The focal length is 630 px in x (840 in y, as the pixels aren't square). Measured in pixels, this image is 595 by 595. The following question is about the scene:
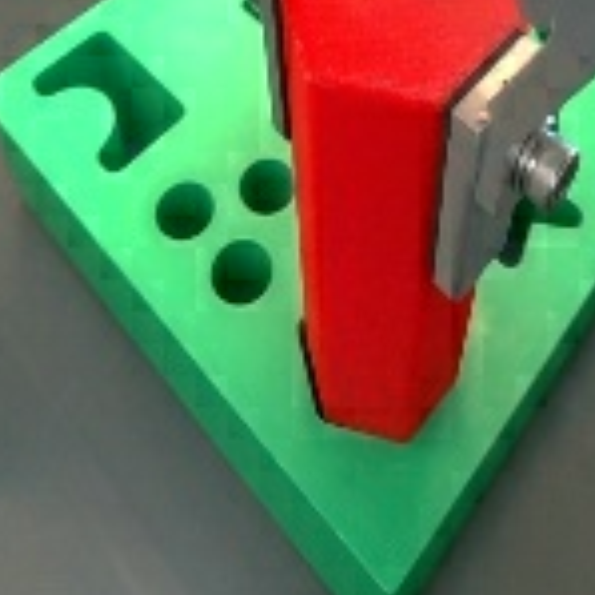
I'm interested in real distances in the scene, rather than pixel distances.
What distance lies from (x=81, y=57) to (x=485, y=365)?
206 mm

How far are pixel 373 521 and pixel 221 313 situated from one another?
0.073 meters

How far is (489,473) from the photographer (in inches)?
8.38

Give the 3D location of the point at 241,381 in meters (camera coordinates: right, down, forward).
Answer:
(-0.017, 0.020, 0.200)

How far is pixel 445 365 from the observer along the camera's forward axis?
16.6 cm

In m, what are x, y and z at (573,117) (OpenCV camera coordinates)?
(0.114, -0.056, 0.249)

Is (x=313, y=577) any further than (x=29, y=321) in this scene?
No

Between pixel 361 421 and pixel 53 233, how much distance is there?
177 millimetres

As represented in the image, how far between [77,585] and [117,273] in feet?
0.275

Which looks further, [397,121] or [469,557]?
[469,557]

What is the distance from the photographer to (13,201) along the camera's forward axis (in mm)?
309

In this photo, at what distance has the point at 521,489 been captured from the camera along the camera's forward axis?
0.755 ft

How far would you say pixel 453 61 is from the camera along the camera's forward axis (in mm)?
110

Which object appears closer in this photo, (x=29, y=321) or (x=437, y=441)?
(x=437, y=441)

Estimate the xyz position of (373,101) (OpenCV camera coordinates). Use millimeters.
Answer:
(14, -26, 110)

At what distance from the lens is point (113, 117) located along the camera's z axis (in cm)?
25.9

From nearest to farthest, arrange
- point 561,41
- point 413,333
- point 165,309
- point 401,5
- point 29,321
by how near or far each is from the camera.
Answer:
1. point 561,41
2. point 401,5
3. point 413,333
4. point 165,309
5. point 29,321

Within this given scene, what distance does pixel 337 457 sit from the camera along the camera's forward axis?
0.187 meters

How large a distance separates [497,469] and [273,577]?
0.286 feet

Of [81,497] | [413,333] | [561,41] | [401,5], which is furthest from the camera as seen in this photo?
[81,497]

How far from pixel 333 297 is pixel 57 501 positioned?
0.148 m

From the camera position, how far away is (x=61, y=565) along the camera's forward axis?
0.228m

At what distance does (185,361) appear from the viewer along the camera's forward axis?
0.707ft
